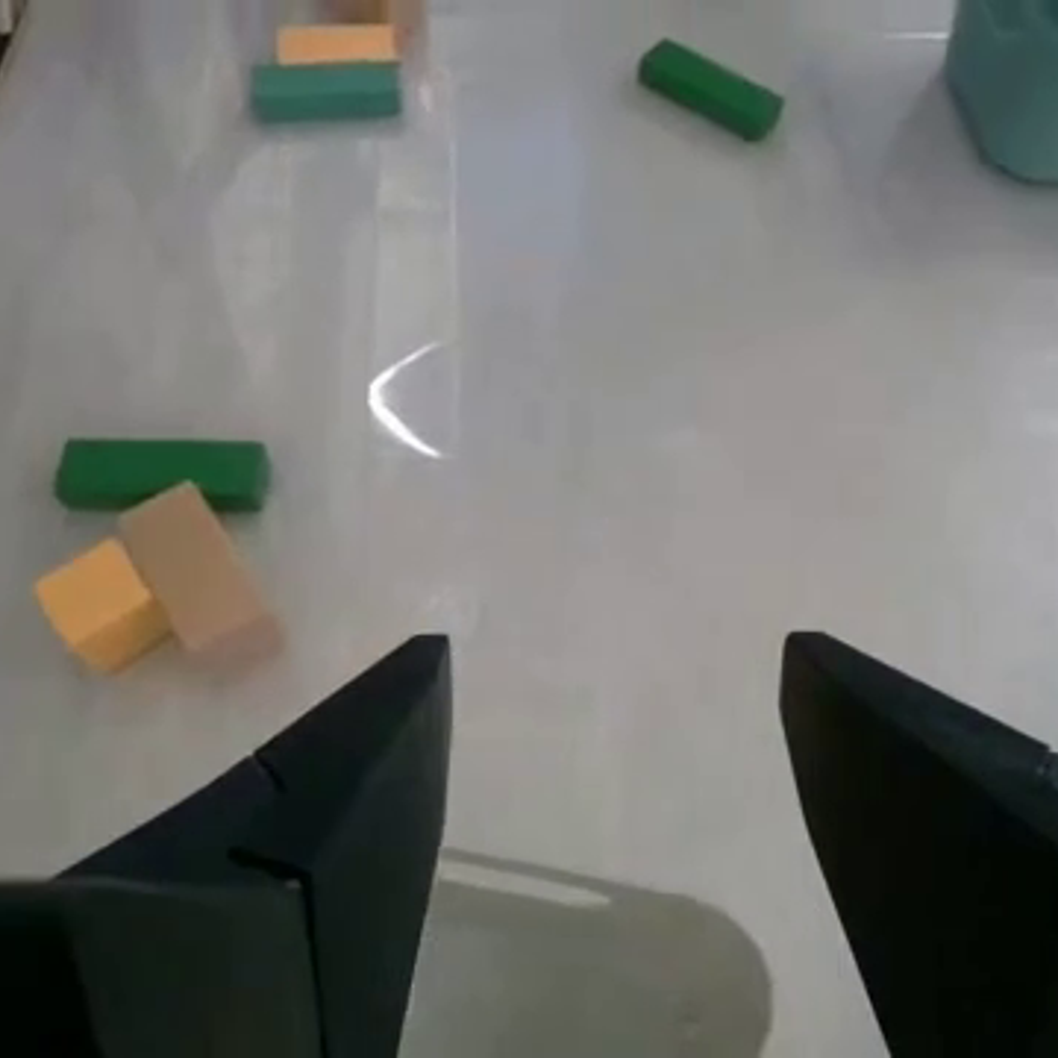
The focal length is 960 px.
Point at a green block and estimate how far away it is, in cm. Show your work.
Pixel: (683, 74)
Opposite edges: (643, 57), (775, 123)
Size in pixels = sqrt((775 - 643)^2 + (123 - 57)^2) = 148 px
True size: about 7.7 cm
Distance from the camera = focal length * true size / size in pixels = 960 * 7.7 / 148 = 49.9 cm
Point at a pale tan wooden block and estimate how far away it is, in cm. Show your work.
Pixel: (310, 45)
Opposite edges: (277, 47), (394, 41)
Size in pixels = sqrt((394 - 277)^2 + (47 - 41)^2) = 117 px
True size: about 5.9 cm
Distance from the camera = focal length * true size / size in pixels = 960 * 5.9 / 117 = 48.4 cm
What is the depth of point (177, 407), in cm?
38.5
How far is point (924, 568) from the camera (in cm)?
36.5
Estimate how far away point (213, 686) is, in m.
0.328
